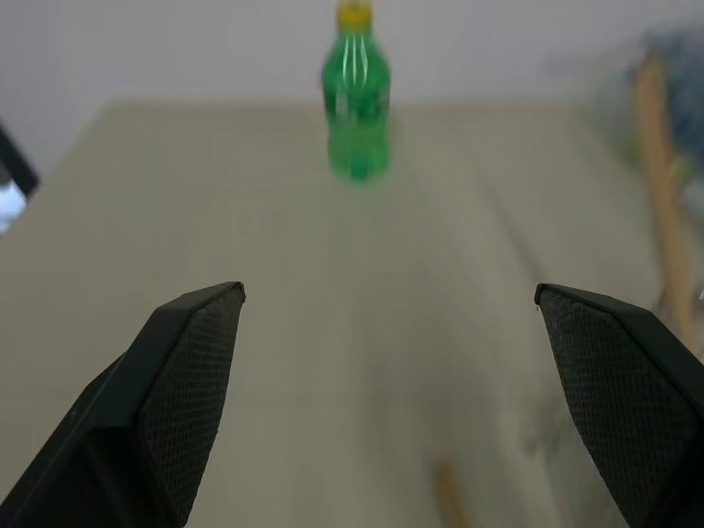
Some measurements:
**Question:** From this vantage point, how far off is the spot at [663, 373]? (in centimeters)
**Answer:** 6.4 cm

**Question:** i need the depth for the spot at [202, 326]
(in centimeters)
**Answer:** 7.9 cm

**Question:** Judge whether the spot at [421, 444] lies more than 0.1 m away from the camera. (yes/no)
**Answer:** yes

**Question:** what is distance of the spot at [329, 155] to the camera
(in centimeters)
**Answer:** 49.3 cm

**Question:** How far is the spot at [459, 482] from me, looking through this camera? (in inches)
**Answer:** 10.2 in

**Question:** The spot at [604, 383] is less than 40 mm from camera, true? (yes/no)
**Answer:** no

